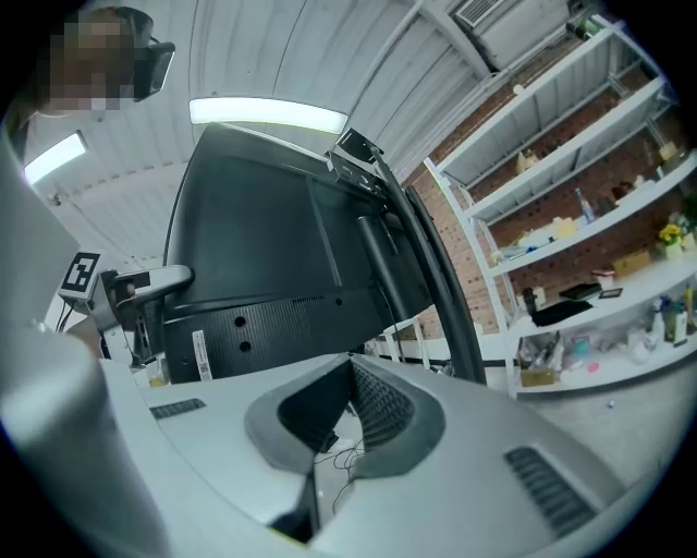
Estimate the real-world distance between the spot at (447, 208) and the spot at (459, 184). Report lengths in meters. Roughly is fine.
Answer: approx. 0.3 meters
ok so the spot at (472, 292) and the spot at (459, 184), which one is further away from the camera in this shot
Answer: the spot at (472, 292)
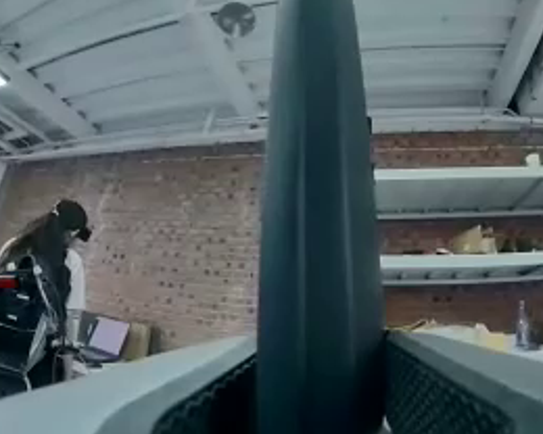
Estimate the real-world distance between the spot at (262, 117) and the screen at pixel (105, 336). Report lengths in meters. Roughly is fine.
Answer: approx. 2.0 meters
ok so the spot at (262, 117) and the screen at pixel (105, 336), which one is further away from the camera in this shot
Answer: the spot at (262, 117)
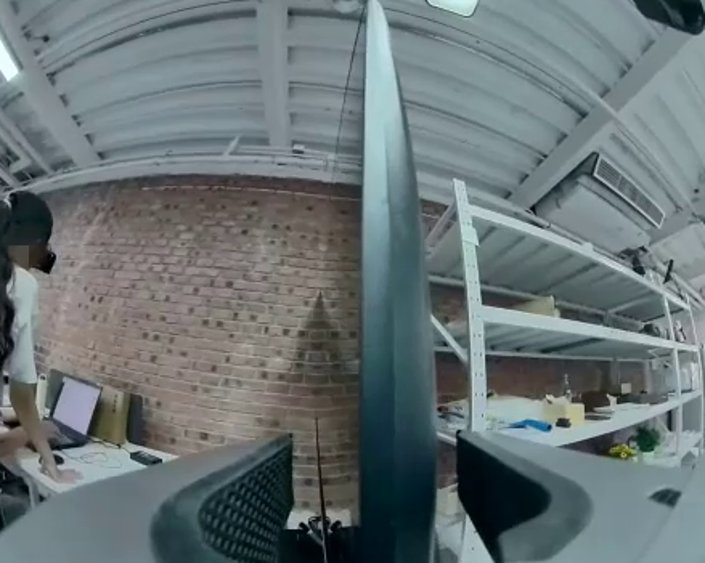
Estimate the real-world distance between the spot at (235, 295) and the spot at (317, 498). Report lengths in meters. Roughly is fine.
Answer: approx. 1.2 meters
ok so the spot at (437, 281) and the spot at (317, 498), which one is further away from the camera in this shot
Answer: the spot at (437, 281)
